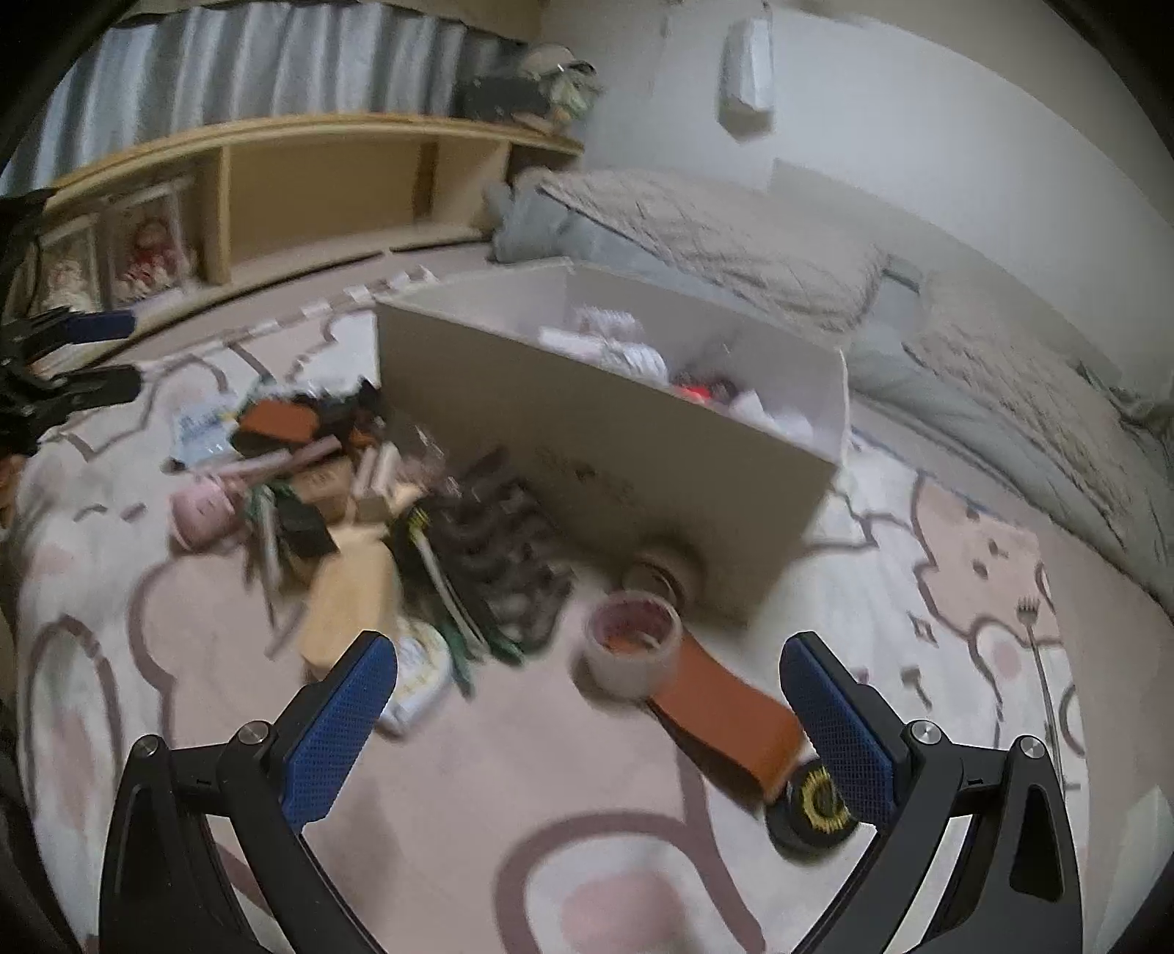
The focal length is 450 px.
(1) One statement says the round black-and-yellow disc near (808, 820) is right of the image centre; another says it is left. Which should be accepted, the second or the first?
[a] the second
[b] the first
Solution: [b] the first
(2) Suppose the lens is sharp at the distance of the round black-and-yellow disc near (808, 820). Is the tape roll near (633, 630) blurry from being in front of the focus or behind the focus?
[a] behind the focus
[b] in front of the focus
Solution: [a] behind the focus
